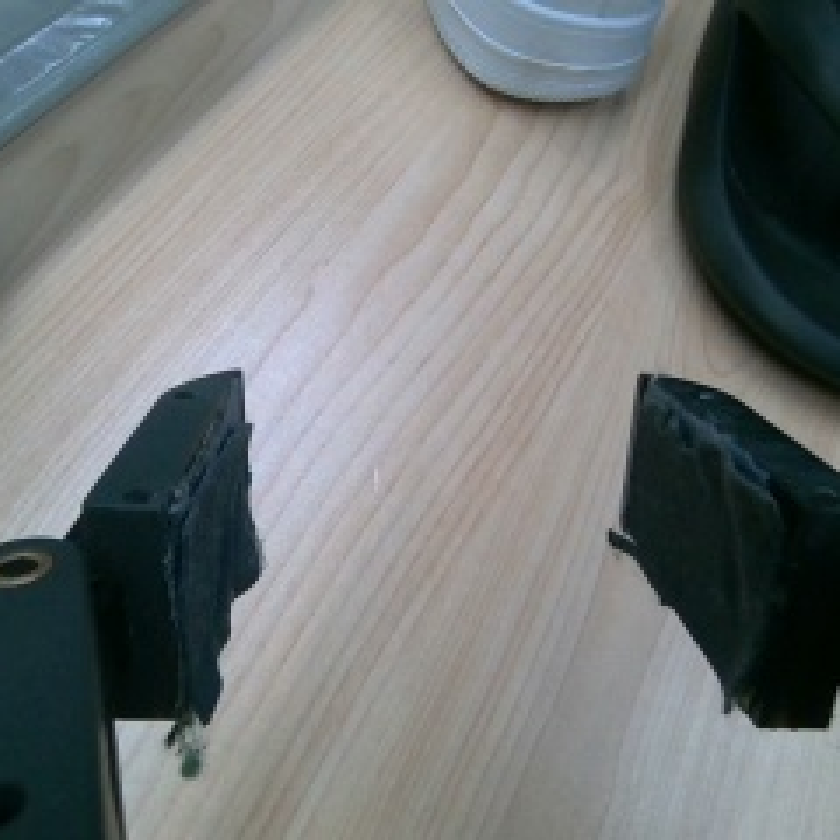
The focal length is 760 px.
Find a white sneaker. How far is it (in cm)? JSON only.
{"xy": [551, 50], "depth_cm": 28.0}
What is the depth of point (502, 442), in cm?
23.0
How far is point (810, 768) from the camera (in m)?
0.202
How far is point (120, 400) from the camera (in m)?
0.212
